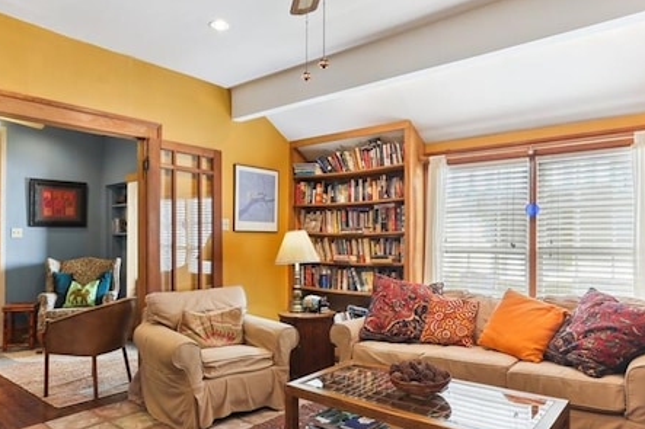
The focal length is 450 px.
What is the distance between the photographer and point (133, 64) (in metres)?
3.59

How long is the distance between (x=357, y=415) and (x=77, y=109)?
281cm

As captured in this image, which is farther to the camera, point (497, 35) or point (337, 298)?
point (337, 298)

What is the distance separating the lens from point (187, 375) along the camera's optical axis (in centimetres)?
270

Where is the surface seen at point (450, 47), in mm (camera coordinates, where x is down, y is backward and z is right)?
(-1041, -2929, 798)

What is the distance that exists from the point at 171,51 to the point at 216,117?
0.81 m

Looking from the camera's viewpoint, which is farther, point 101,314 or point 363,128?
point 363,128

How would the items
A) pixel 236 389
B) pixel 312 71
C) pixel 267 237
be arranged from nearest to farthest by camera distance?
pixel 236 389
pixel 312 71
pixel 267 237

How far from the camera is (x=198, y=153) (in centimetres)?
403

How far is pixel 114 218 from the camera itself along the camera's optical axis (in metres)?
5.99

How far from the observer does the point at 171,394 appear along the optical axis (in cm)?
281

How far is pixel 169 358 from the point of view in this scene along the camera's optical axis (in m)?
2.70

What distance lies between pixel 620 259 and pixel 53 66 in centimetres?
420

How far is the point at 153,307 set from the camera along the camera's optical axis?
328 centimetres

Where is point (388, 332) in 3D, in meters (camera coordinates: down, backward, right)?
(0.85, -3.22, 0.47)

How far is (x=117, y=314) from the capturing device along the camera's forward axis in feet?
11.3

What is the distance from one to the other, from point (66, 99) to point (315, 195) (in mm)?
2380

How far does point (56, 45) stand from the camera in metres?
3.16

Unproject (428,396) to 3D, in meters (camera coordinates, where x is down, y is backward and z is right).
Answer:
(0.85, -2.09, 0.49)

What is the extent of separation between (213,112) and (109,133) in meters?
0.99

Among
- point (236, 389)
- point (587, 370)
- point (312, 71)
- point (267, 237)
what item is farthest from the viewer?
point (267, 237)

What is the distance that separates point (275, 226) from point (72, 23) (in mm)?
2438

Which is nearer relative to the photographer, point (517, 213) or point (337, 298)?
point (517, 213)
